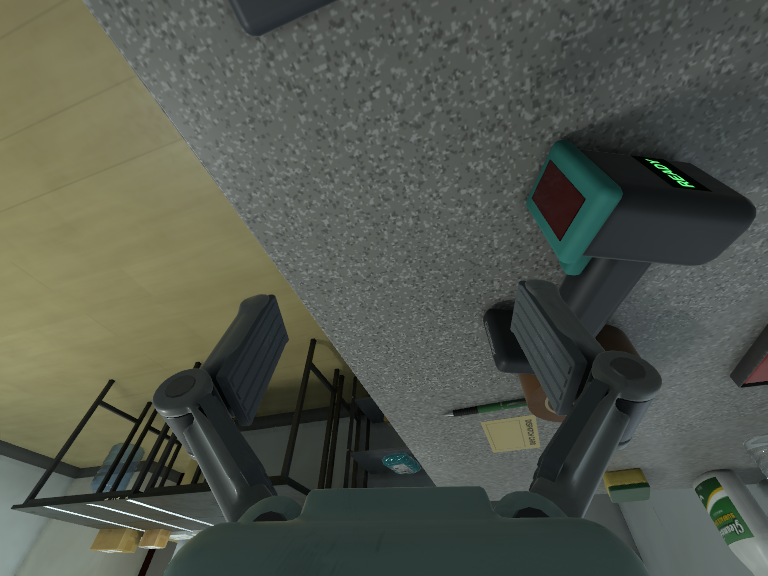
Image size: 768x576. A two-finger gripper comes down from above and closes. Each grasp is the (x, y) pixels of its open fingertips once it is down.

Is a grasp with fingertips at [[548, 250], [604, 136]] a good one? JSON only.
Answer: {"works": true}

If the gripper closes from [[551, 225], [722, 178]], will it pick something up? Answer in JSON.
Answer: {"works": false, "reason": "too_narrow"}

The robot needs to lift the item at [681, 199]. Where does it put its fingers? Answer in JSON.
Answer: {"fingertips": [[596, 258], [685, 130]]}

